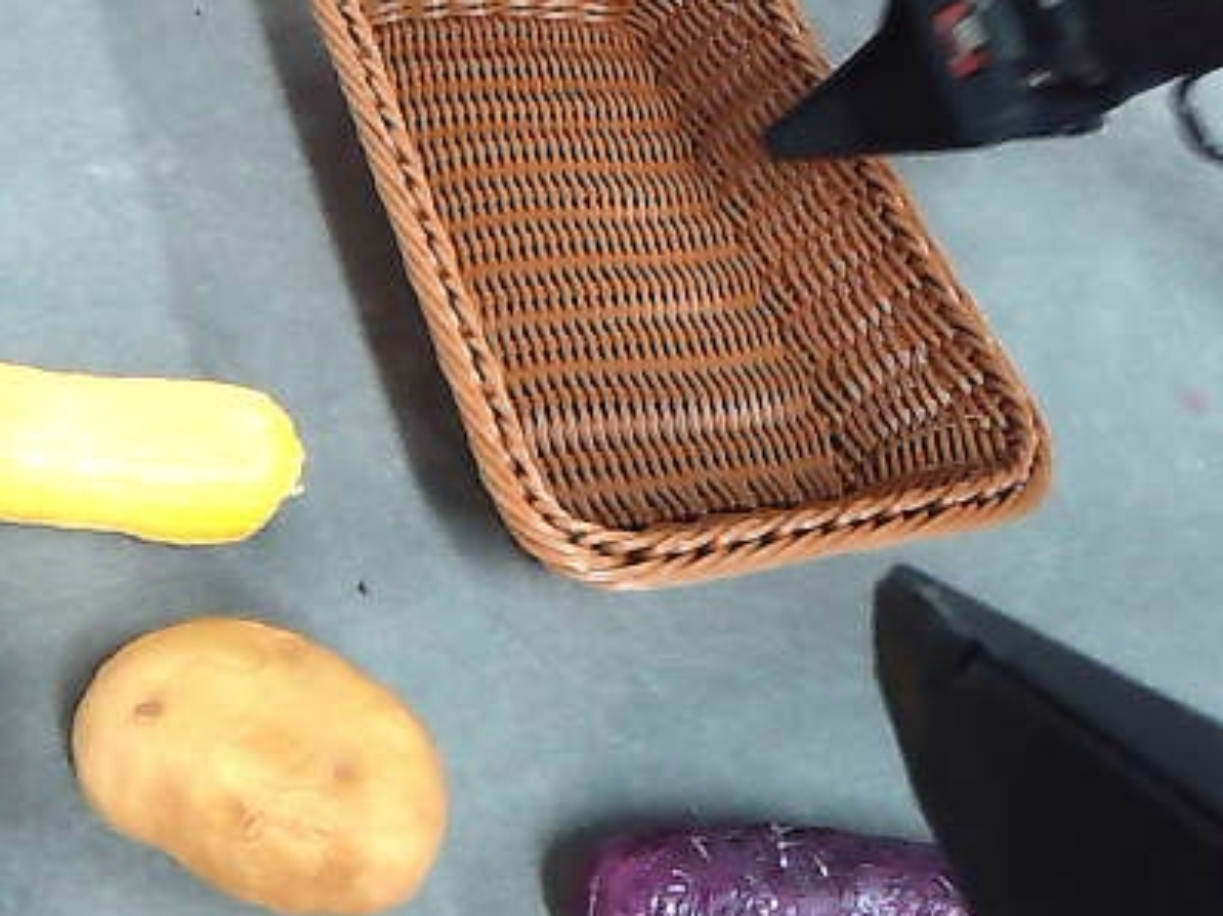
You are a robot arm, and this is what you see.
1. Estimate the width of the potato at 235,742: is it below 10 cm? Return JSON.
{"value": true}
2. For a robot that picked up the basket at 717,358, which way would it carry it to reach the potato, left or right in the frame? Return JSON.
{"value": "left"}
3. Would carrying the basket at 717,358 to the potato move it farther from the camera or closer to the camera? Return JSON.
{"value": "closer"}
4. The location of the basket at 717,358: how do I move the purple eggplant at 677,905 there, using the camera's left/right, up/down and forward/back? Report lengths in centimeters. Use signs: + is right and up and forward. Return JSON.
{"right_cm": 4, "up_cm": 13, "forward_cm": 15}
5. vertically in the picture, does the potato go down or up to reach the basket at 717,358? Return JSON.
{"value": "up"}
